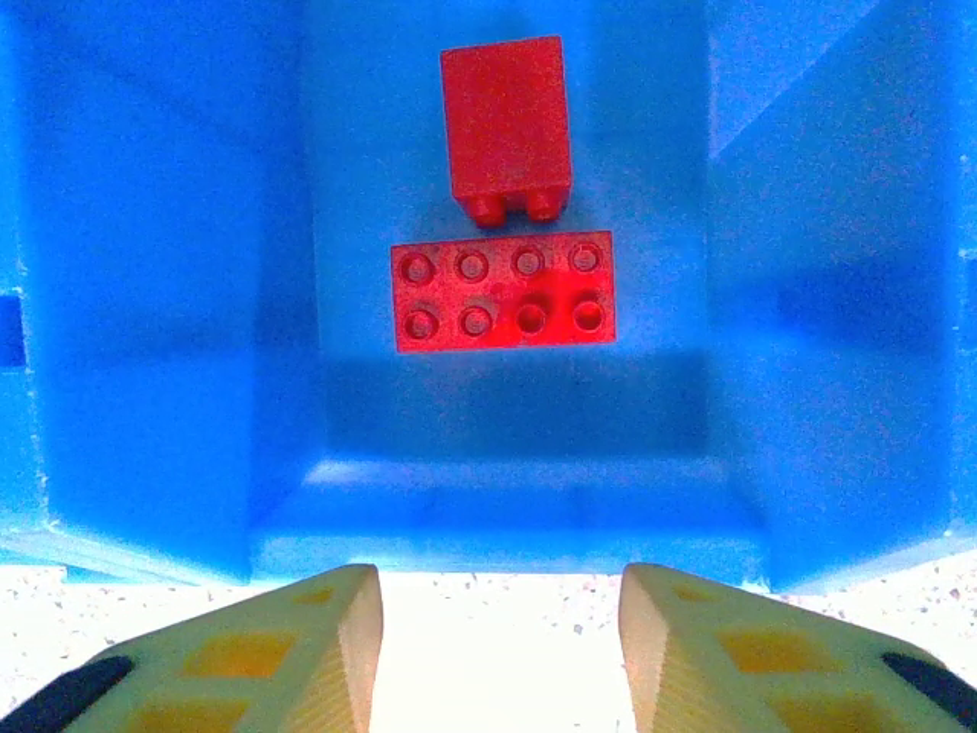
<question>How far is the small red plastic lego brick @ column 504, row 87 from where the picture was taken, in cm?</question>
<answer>The depth is 15.4cm.</answer>
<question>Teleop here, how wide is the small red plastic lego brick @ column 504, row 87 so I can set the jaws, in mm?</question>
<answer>31mm or so.</answer>
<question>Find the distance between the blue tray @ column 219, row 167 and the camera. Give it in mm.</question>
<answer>Close to 141mm.</answer>
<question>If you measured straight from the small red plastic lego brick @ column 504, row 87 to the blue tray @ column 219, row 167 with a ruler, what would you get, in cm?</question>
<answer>Roughly 7.4cm.</answer>
